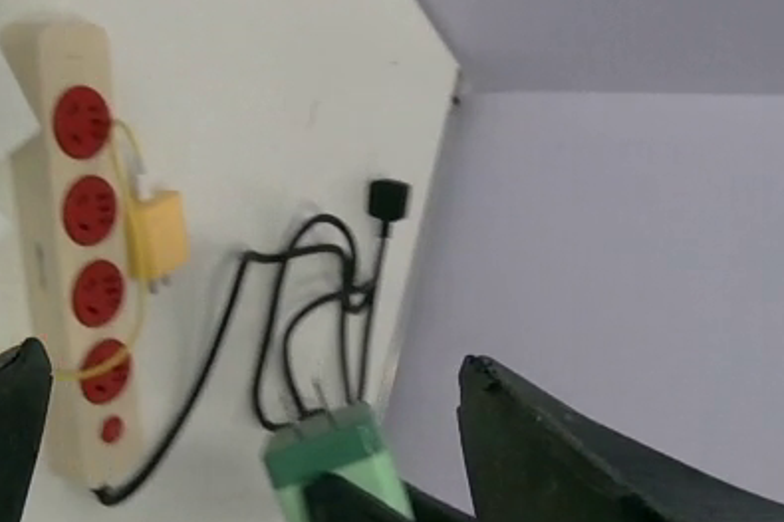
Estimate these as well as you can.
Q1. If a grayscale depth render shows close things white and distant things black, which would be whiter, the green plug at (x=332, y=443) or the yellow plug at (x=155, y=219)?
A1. The green plug

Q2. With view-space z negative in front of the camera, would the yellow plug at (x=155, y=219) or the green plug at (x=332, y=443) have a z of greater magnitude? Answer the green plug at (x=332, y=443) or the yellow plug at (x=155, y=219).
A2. The yellow plug

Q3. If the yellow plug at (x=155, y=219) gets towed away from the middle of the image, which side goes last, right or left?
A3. Right

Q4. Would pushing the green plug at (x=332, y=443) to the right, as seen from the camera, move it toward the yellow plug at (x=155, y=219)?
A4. No

